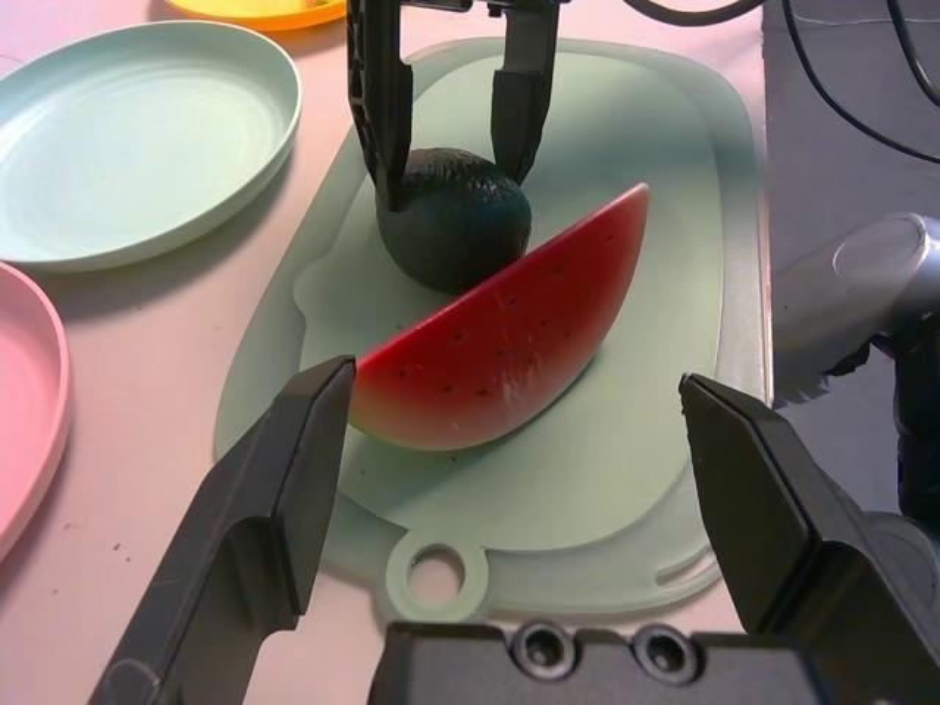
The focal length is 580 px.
Measured from the camera, the farther of the pale pink plate and the red watermelon wedge is the pale pink plate.
The dark green avocado at column 461, row 223 and the red watermelon wedge at column 456, row 382 are 3.0in apart.
The physical length of the red watermelon wedge comes to roughly 4.2in.
